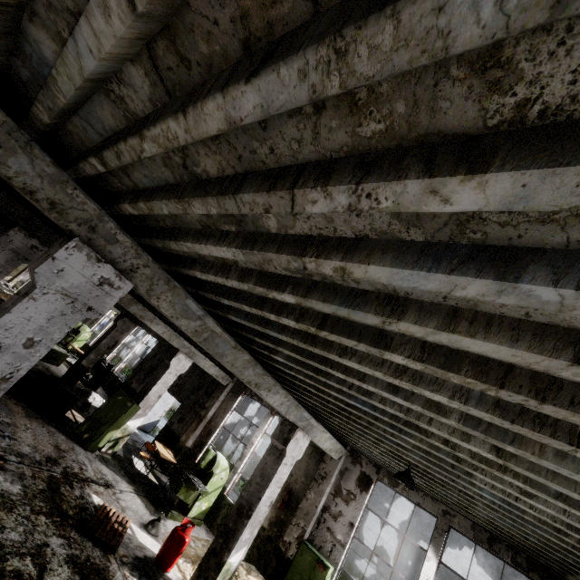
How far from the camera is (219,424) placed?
12133 millimetres

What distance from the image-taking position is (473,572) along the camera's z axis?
13102 millimetres

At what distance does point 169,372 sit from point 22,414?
4.11m

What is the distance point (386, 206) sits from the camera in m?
1.29

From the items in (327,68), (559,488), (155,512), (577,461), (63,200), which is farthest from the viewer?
(155,512)

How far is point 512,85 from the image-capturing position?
2.92ft

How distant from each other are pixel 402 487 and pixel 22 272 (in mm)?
44457

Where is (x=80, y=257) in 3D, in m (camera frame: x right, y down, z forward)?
(-2.36, -0.36, 3.26)

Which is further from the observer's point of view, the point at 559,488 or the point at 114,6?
the point at 559,488

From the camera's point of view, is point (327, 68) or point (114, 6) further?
point (114, 6)

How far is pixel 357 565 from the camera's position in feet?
48.9

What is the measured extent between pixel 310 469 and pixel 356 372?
7.67m

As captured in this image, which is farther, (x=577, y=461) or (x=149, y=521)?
(x=149, y=521)

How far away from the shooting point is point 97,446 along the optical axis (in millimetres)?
9180

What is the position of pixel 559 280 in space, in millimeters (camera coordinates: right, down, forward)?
(1061, -37, 1142)

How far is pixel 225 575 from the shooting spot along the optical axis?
5.96 meters

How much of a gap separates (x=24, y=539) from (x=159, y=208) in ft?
20.1

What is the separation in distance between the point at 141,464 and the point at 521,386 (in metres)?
12.9

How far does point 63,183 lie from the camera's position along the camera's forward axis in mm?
3043

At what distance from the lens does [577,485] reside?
2518 millimetres

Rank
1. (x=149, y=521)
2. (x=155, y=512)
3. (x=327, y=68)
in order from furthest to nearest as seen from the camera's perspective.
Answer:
(x=155, y=512) → (x=149, y=521) → (x=327, y=68)

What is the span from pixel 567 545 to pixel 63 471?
10.0 m

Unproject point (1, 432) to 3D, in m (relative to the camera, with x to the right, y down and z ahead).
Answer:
(-6.92, 3.42, 6.96)
